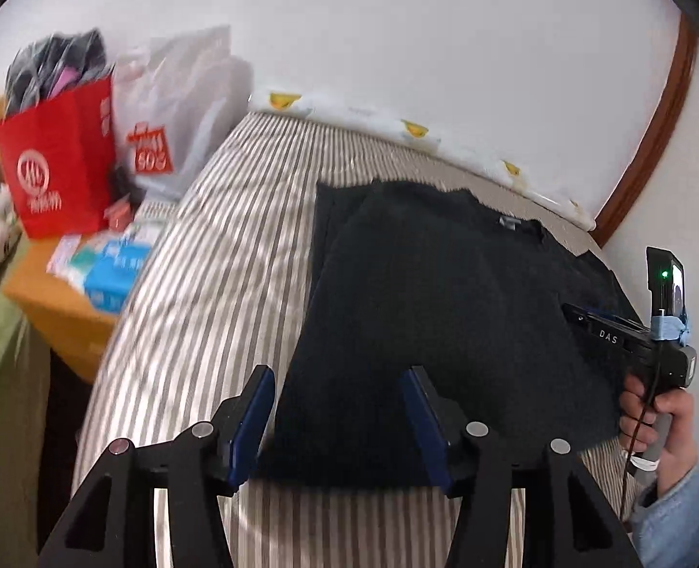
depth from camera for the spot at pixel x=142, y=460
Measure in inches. 2.2
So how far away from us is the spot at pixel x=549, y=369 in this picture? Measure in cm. 20.6
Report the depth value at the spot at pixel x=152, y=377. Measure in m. 0.138
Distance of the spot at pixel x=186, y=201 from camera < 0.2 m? No
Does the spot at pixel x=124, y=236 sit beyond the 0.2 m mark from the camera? Yes
